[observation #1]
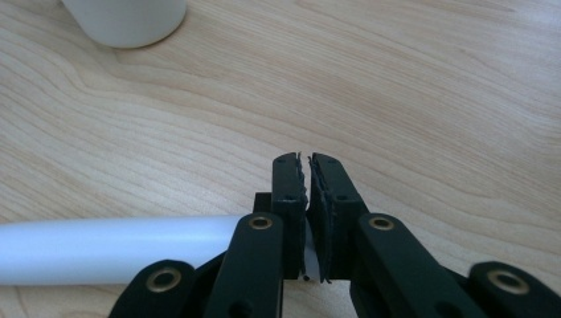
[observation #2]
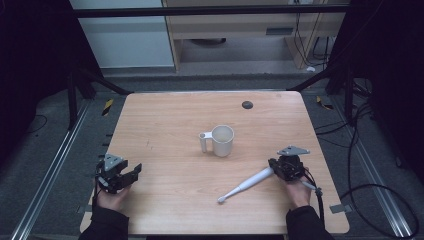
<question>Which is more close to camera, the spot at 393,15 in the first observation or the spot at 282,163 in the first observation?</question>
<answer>The spot at 282,163 in the first observation</answer>
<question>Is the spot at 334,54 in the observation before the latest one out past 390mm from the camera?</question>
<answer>No</answer>
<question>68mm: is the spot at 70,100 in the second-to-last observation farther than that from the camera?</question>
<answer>Yes</answer>
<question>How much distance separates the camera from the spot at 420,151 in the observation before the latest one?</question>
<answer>146mm</answer>
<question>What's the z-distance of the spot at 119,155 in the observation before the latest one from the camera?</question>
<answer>148mm</answer>
